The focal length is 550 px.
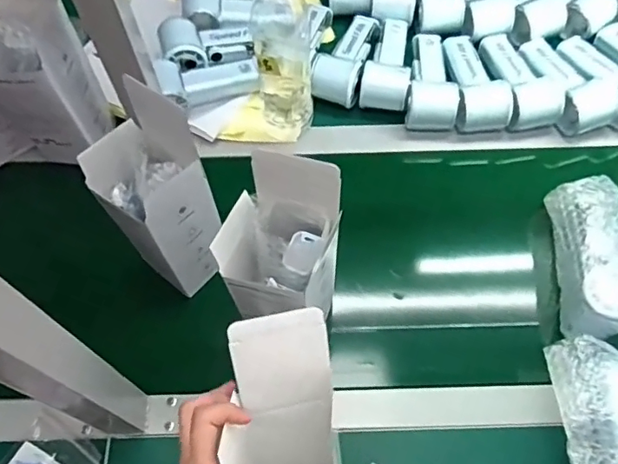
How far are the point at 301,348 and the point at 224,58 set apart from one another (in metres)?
0.482

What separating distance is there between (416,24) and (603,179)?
1.063 ft

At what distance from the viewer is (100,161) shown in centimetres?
49.0

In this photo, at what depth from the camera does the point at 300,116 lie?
2.267 ft

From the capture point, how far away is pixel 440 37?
0.762 m

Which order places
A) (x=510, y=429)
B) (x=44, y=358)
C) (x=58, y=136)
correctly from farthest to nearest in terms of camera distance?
(x=58, y=136), (x=510, y=429), (x=44, y=358)

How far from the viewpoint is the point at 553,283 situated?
620 millimetres

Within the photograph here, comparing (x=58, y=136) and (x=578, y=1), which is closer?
(x=58, y=136)

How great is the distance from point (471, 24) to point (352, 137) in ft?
0.747

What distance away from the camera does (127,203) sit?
1.668 feet

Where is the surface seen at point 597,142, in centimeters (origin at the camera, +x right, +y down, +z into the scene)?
(37.8, -11.5, 72.4)

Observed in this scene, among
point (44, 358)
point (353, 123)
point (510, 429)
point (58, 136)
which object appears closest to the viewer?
point (44, 358)

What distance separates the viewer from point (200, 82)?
2.357 feet

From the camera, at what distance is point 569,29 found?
2.536 feet

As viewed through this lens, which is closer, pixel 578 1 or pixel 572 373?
pixel 572 373

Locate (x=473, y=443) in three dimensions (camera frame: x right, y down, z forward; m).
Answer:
(0.168, 0.215, 0.535)

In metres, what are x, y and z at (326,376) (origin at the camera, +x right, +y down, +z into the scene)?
(0.013, 0.108, 0.398)

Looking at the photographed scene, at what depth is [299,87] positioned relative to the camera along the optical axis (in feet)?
2.164

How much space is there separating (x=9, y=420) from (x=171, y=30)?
49.7cm

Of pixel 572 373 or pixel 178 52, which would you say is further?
pixel 178 52

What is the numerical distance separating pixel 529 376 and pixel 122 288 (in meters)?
0.493

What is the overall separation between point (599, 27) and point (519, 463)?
582 millimetres

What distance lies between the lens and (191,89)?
2.326 ft
